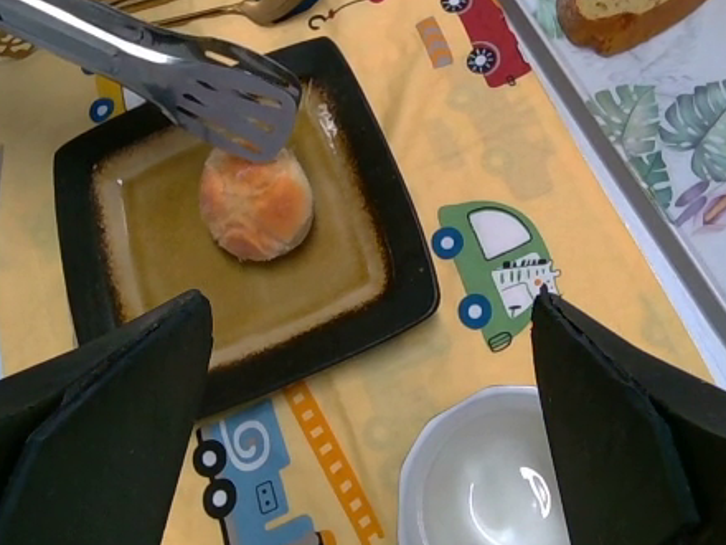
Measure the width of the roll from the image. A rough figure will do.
approximately 61 millimetres
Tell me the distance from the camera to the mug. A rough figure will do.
approximately 230 millimetres
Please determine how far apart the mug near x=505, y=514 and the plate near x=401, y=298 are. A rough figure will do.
approximately 132 millimetres
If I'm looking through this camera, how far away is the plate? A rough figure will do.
approximately 338 millimetres
